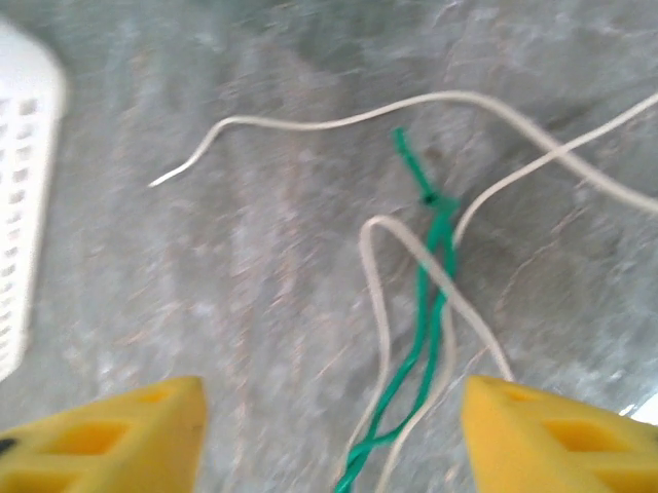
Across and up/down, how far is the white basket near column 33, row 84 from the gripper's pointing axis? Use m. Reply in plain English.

To line the gripper up with the white basket near column 33, row 84 in its own frame, it should move 0.120 m left and 0.060 m up.

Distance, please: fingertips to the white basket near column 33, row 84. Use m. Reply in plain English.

Right now, the white basket near column 33, row 84 is 0.168 m from the gripper tips.

